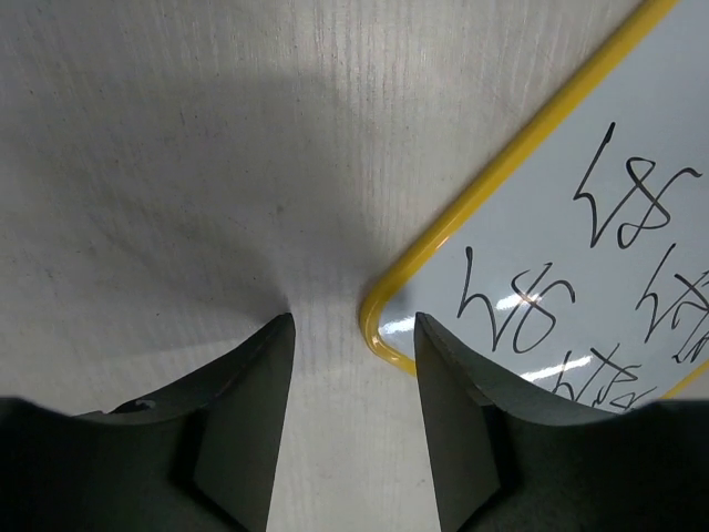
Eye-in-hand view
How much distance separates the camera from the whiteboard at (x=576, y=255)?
~17.2 cm
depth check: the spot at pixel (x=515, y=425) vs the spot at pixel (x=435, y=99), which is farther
The spot at pixel (x=435, y=99)
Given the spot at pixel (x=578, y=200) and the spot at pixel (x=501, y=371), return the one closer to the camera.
The spot at pixel (x=501, y=371)
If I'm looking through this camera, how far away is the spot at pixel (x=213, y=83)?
~10.6 cm
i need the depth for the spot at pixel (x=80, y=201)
~11.1 cm
